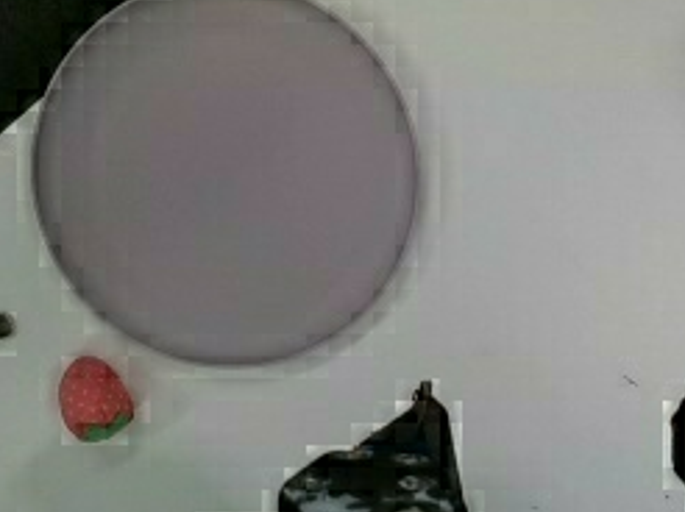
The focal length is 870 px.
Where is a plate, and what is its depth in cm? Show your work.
Pixel: (224, 168)
Edges: (34, 171), (416, 171)
Apparent size = 416 − 34 = 382 px
Actual size ≈ 21.4 cm
Depth = focal length × actual size ÷ apparent size = 870 × 21.4 ÷ 382 = 48.7 cm
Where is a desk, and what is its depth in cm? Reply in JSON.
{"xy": [655, 207], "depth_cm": 52.2}
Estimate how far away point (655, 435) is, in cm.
52.6
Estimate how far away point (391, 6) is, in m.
0.501
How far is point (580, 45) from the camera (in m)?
0.512
